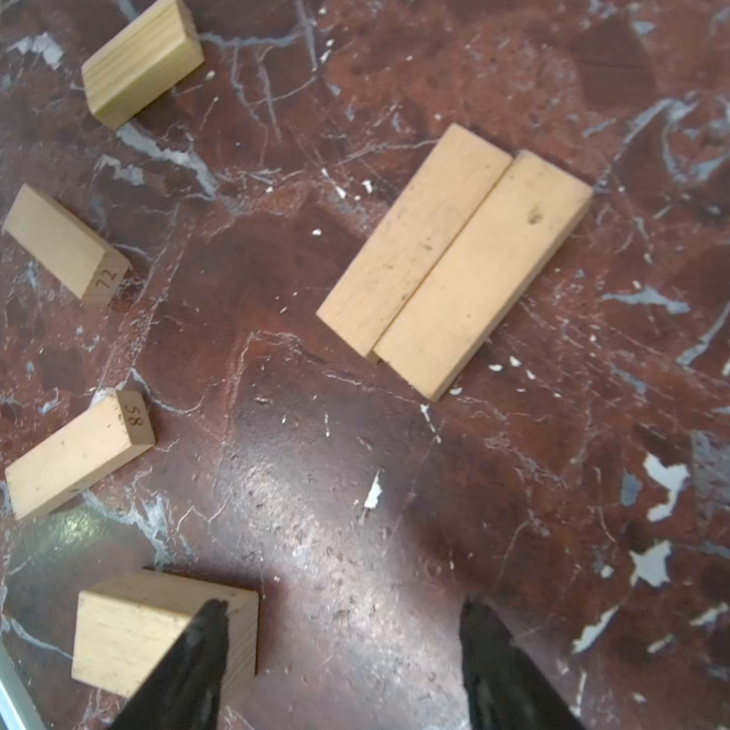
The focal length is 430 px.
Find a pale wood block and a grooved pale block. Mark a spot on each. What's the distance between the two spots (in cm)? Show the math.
Pale wood block: pixel (96, 444), depth ≈ 18.5 cm
Grooved pale block: pixel (152, 53), depth ≈ 19.9 cm
Offset across the image ≈ 16.8 cm
Depth offset = 19.9 - 18.5 = 1.4 cm
Straight-line distance = sqrt(offset across the image^2 + depth offset^2) = sqrt(16.8^2 + 1.4^2) = 16.9 cm
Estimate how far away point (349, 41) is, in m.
0.178
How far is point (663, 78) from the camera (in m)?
0.135
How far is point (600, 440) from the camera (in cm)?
13.1
